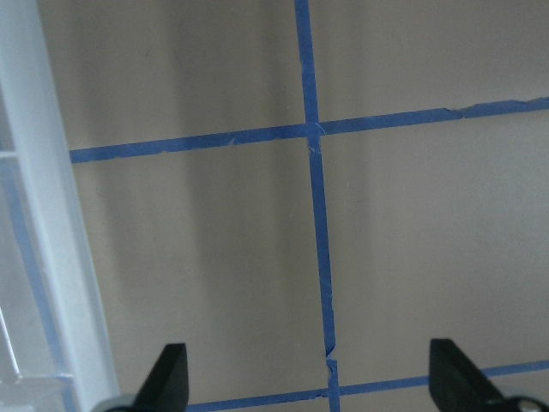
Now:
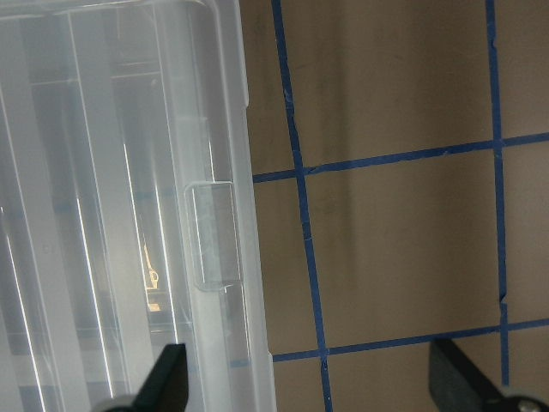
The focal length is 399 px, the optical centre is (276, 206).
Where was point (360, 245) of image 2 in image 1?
[114, 278]
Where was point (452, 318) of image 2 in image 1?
[259, 378]
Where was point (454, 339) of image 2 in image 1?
[264, 406]
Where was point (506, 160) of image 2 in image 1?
[327, 153]
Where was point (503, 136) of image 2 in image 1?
[320, 119]
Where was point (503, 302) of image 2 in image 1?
[332, 358]
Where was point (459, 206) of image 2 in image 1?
[259, 223]
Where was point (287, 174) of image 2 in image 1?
out of view
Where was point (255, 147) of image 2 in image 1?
out of view
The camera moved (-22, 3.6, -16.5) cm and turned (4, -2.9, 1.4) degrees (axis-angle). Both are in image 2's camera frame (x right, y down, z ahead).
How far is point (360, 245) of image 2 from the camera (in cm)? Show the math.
Same point in image 1: (114, 278)
Lens distortion: small
Without the rotation = (114, 278) rotated by (-4, 2.9, -1.4) degrees = (137, 309)
Shift in x = 137 - 360 = -223 px
Pixels from centre = 137 - 276 = -139 px
Depth = (focal length * move right - pixels from centre * move ahead) / shift = (399 * (-22) - (-139) * (-16.5)) / (-223) = (-8778 - 2293.5) / (-223) = -11071.5 / (-223) = 49.6 cm
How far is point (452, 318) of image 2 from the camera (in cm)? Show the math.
Same point in image 1: (259, 378)
Lens distortion: small
Without the rotation = (259, 378) rotated by (-4, 2.9, -1.4) degrees = (284, 412)
Shift in x = 284 - 452 = -168 px
Pixels from centre = 284 - 276 = 8 px
Depth = (focal length * move right - pixels from centre * move ahead) / shift = (399 * (-22) - 8 * (-16.5)) / (-168) = (-8778 - (-132)) / (-168) = -8646 / (-168) = 51.5 cm
